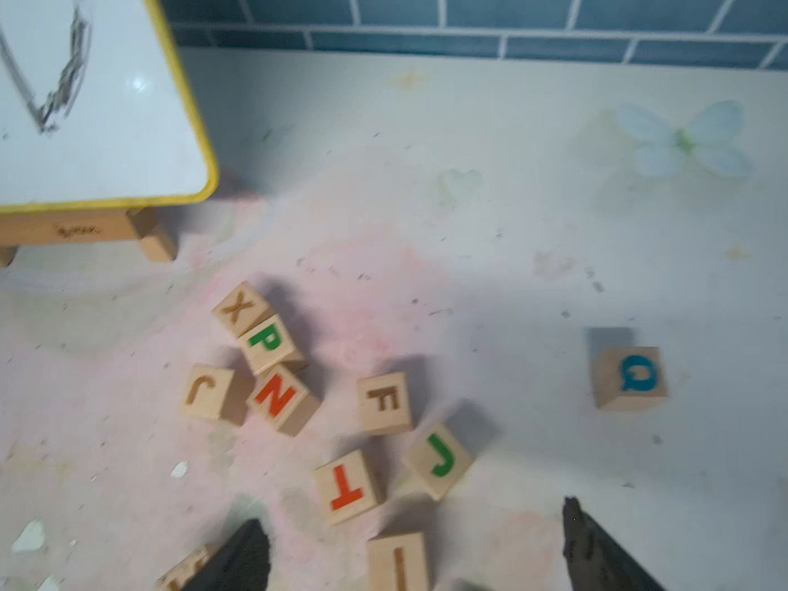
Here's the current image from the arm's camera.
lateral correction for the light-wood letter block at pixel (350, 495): 0.032 m to the left.
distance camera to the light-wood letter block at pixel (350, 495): 0.209 m.
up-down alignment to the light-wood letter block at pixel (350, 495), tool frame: 0.089 m down.
